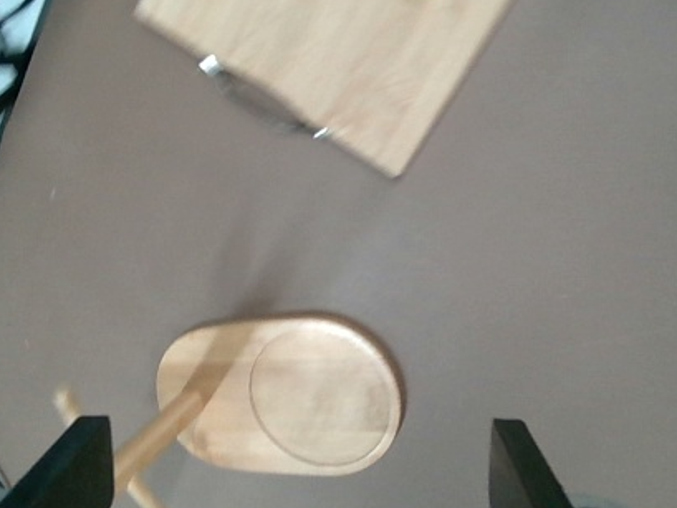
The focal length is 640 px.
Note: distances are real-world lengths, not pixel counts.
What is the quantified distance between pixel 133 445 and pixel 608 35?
1.443 feet

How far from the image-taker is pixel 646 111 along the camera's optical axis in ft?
1.357

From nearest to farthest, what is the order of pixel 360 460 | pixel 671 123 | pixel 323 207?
pixel 671 123 < pixel 323 207 < pixel 360 460

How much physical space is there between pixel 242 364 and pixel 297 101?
0.735 feet

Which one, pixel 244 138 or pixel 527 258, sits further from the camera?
pixel 244 138

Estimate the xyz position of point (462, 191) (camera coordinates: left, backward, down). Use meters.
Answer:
(-0.090, -0.462, -0.046)

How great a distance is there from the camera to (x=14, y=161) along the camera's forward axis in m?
0.571

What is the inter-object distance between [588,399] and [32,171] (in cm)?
50.0

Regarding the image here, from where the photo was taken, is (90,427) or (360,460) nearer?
(90,427)

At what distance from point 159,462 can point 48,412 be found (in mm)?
125

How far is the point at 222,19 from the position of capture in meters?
0.463

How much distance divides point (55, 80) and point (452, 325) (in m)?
0.388

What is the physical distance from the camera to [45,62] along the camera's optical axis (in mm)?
535

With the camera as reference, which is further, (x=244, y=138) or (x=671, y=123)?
(x=244, y=138)

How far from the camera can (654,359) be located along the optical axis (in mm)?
454

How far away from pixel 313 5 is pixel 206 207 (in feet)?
0.607

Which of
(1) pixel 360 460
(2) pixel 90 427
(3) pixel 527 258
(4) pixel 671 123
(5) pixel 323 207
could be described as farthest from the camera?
(1) pixel 360 460

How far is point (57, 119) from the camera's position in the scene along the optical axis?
54.7 centimetres

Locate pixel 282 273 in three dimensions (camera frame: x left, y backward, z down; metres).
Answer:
(0.045, -0.521, 0.015)

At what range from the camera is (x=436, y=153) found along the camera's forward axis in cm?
46.0

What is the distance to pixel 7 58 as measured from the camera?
1.793 feet

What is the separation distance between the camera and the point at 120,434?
61.5 cm

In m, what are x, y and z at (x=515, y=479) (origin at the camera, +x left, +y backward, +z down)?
(-0.035, -0.129, 0.044)
